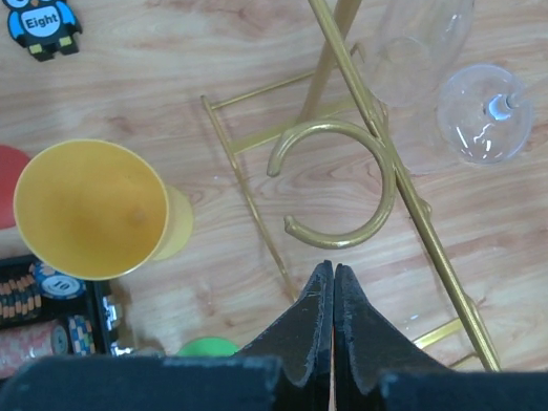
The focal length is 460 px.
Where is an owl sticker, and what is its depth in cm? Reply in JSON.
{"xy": [43, 23], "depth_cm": 39.5}
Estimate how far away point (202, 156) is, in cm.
43.5
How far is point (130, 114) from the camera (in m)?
0.424
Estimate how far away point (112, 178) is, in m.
0.329
